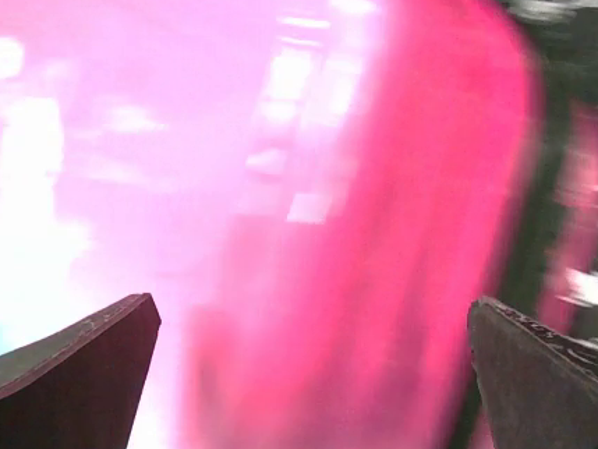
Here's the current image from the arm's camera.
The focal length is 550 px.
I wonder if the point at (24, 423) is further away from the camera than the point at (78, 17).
no
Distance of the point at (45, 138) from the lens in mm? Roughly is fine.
~268 mm
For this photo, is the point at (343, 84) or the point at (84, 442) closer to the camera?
the point at (84, 442)
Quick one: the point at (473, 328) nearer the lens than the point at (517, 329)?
no
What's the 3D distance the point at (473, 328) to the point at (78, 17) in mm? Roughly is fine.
~225 mm
